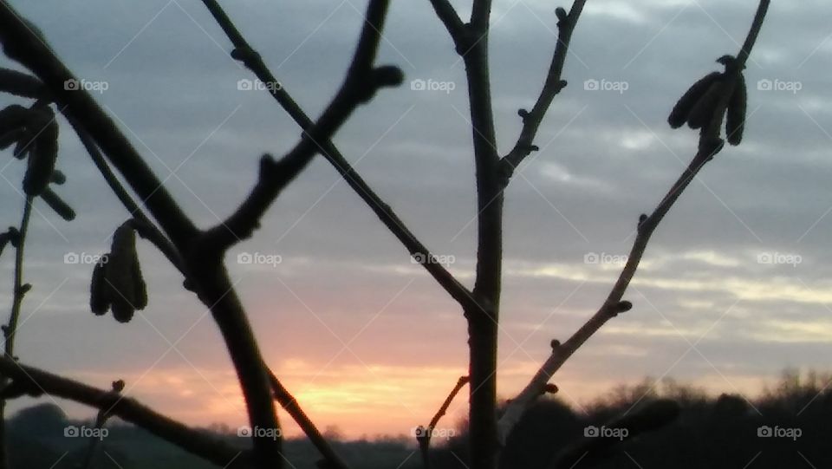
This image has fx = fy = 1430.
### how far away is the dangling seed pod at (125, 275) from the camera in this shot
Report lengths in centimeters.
36.4 centimeters

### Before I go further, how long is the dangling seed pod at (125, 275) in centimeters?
2.5 centimeters

